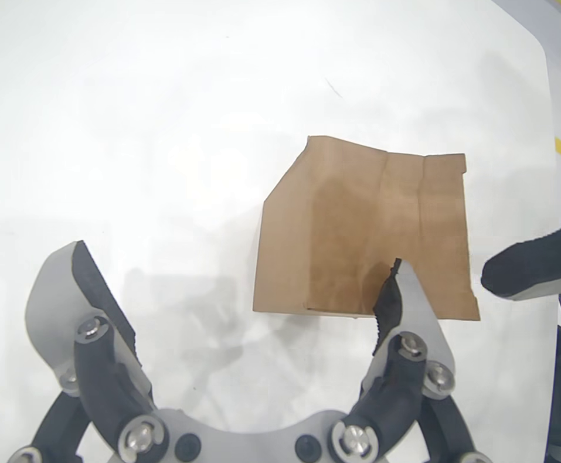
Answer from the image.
- Answer this for the image: the point at <518, 446> closer to the camera than the carton seen at <374, 218>?
a. Yes
b. No
- b
- As seen in the photo, which lies farther from the camera: the point at <81, 93> or the point at <404, 280>?
a. the point at <81, 93>
b. the point at <404, 280>
- a
- Say whether the point at <380, 111> sits closer to the lens than the point at <184, 288> does.
a. No
b. Yes
- a
- Would the point at <197, 353> be more than 37 centimetres from the camera in this shot?
a. Yes
b. No
- b
